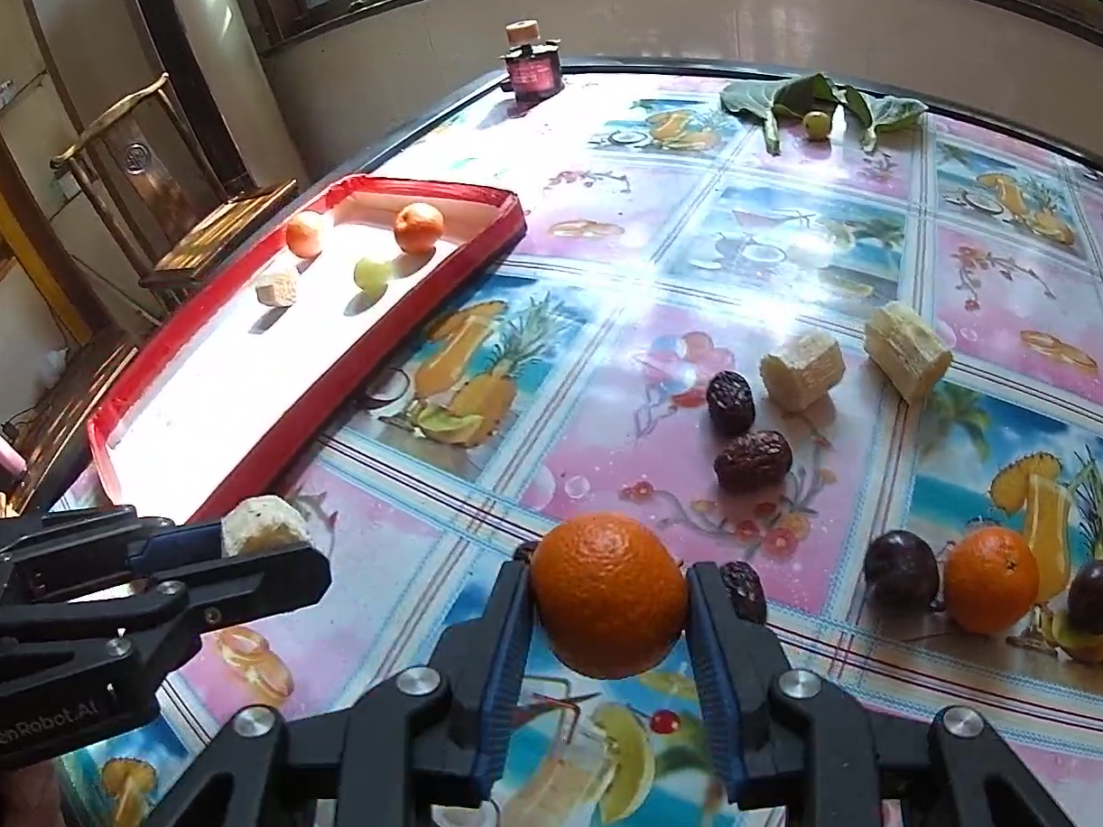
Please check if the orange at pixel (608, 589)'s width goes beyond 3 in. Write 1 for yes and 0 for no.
0
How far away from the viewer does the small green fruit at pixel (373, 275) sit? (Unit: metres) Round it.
0.31 m.
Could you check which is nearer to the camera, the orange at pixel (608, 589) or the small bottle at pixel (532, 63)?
The orange.
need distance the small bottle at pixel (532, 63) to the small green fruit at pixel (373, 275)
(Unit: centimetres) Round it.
35 cm.
